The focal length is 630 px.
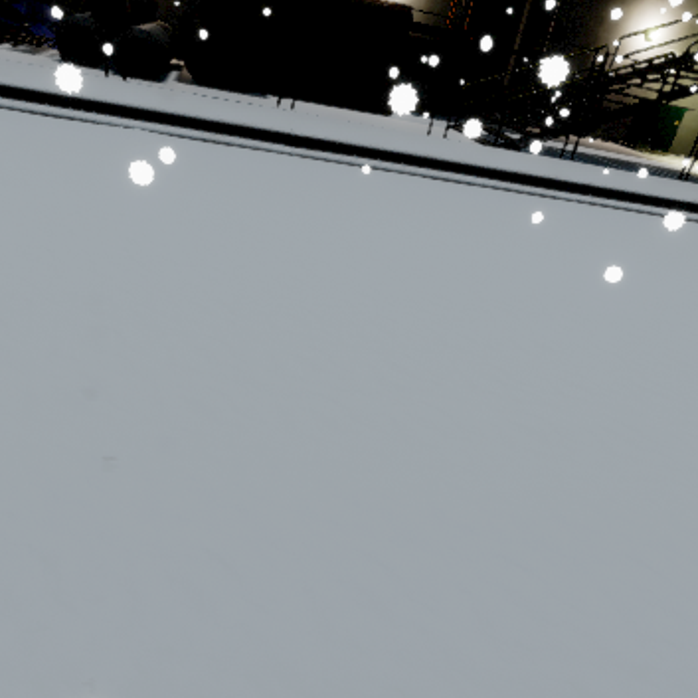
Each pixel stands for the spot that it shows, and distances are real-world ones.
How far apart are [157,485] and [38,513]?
0.48 m

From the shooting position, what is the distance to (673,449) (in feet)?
12.8

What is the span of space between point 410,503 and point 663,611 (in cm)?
115

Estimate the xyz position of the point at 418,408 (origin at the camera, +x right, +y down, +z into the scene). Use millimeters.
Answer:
(410, 370, 3768)

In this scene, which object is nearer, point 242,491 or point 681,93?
point 242,491

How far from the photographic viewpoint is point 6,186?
240 inches

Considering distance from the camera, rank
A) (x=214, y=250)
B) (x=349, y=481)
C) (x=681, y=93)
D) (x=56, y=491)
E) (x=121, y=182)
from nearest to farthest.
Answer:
(x=56, y=491) < (x=349, y=481) < (x=214, y=250) < (x=121, y=182) < (x=681, y=93)

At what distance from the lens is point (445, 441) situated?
3.47m

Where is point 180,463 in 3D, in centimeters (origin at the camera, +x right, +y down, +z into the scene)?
(-77, 54, 286)

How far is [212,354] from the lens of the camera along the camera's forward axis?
12.7 feet

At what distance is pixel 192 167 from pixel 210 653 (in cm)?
725

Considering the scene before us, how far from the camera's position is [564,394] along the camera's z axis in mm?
4316

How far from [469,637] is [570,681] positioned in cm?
37

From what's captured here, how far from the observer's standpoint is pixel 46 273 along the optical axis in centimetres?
447

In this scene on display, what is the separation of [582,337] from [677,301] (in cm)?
224

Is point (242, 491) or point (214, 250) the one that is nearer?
point (242, 491)

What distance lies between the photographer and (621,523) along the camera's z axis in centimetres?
310

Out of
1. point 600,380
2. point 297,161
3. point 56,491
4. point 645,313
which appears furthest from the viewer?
point 297,161

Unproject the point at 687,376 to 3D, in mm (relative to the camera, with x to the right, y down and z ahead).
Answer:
(2675, 244, 5059)

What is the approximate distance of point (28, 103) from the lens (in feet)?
31.4

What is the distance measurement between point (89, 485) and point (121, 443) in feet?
1.08

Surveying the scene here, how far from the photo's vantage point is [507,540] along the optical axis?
9.23 ft

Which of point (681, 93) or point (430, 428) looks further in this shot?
point (681, 93)
